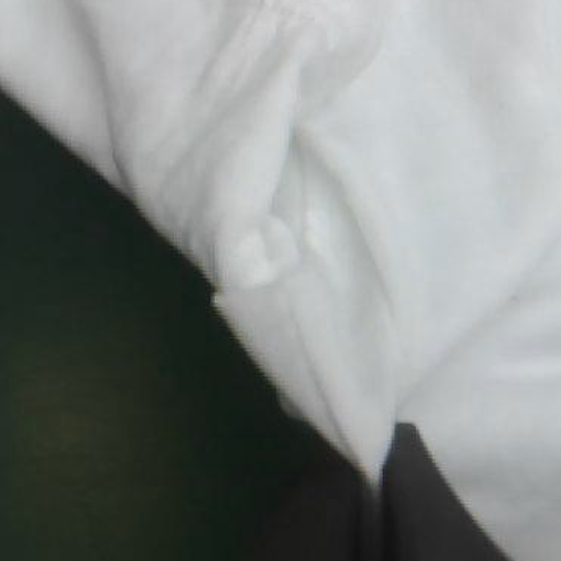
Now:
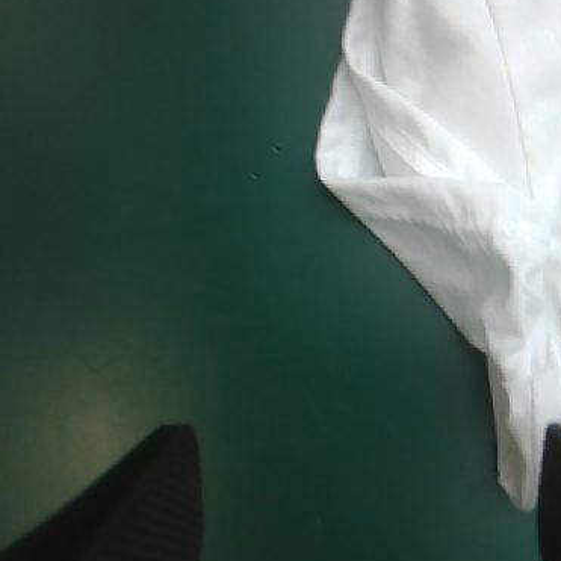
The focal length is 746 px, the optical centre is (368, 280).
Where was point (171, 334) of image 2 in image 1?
out of view
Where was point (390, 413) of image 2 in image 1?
out of view
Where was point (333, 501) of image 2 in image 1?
out of view
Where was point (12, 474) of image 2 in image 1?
out of view
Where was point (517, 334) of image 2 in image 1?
out of view
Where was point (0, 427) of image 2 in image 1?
out of view
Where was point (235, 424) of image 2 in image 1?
out of view
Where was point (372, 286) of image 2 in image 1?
out of view
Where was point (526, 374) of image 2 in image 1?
out of view
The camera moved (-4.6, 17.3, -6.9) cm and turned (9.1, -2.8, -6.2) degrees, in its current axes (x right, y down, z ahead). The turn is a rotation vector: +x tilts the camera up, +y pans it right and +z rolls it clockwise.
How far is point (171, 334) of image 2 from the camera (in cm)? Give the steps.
Same point in image 1: out of view, so can't triangulate
Depth by eye ≈ 29.5 cm
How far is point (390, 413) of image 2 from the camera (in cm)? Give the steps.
Same point in image 1: out of view, so can't triangulate
Depth by eye ≈ 29.0 cm
